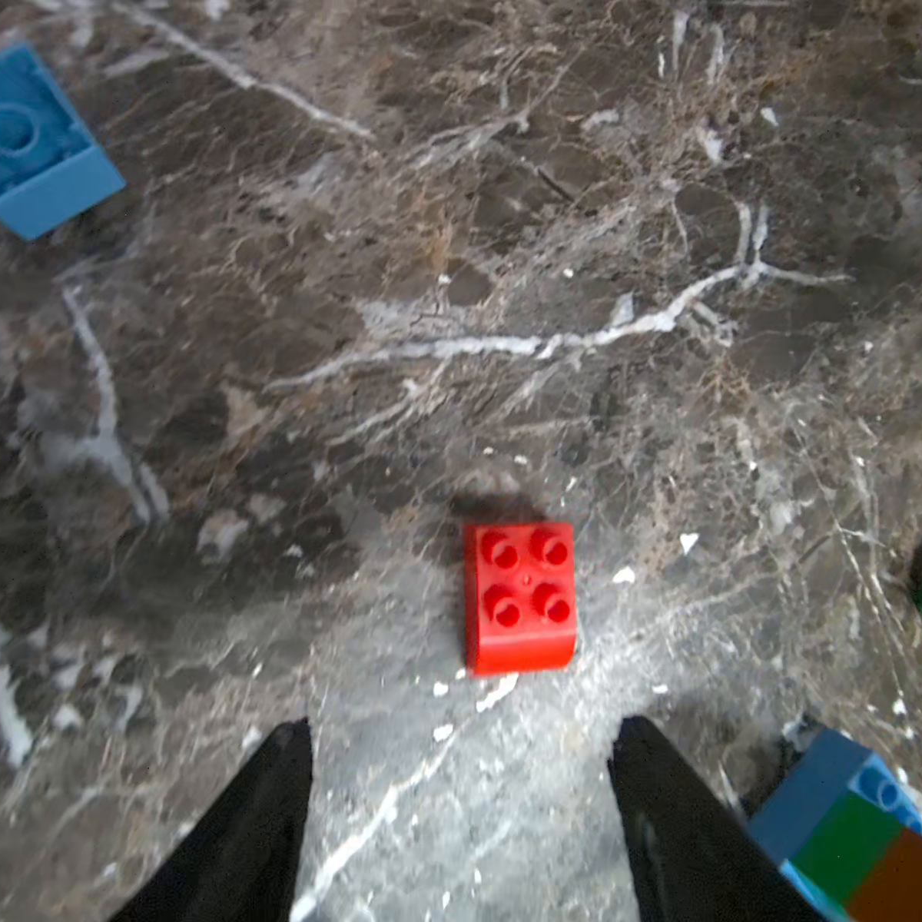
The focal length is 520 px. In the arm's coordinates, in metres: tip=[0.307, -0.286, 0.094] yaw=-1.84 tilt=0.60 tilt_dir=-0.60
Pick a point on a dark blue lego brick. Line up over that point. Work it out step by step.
Dark blue lego brick: pixel (10, 132)
Spot straight below the gripper: (405, 634)
Offset right in the image ≈ -0.109 m
Offset up in the image ≈ 0.133 m
Image right, in the arm's axes = (cos(yaw), sin(yaw)) = (cos(-1.84), sin(-1.84)) = (-0.266, -0.964)
Image up, in the arm's axes = (-sin(yaw), cos(yaw)) = (0.964, -0.266)
Move = offset right · image right + offset up · image up = -0.109 · (-0.266, -0.964) + 0.133 · (0.964, -0.266) = (0.157, 0.070) m
Goal = tip + move = (0.307, -0.286) + (0.157, 0.070) = (0.464, -0.216) m
Length of the move = √(0.157² + 0.070²) = 0.172 m
Lined up before moving (within 0.02 m)? 0.172 ≥ 0.02, so no
